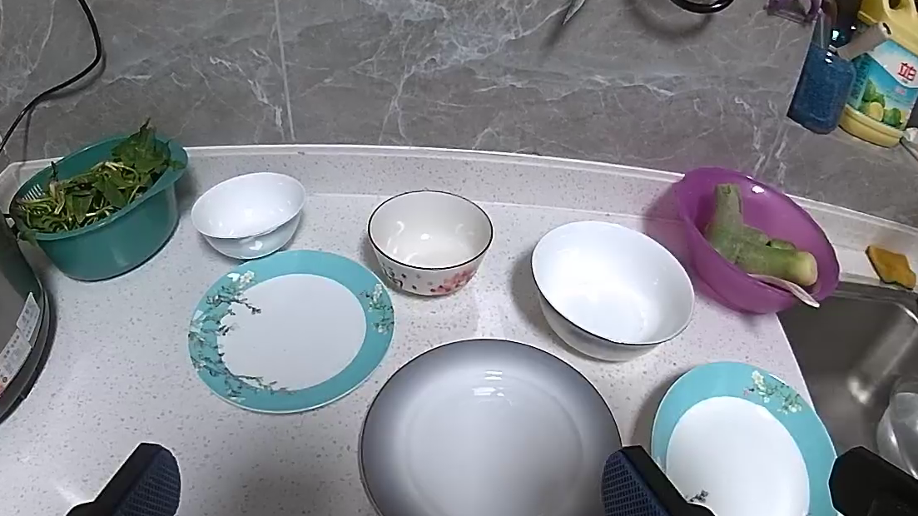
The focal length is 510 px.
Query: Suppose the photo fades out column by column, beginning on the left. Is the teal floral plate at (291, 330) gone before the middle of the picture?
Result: Yes.
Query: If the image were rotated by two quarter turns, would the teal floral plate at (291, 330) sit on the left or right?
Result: Right.
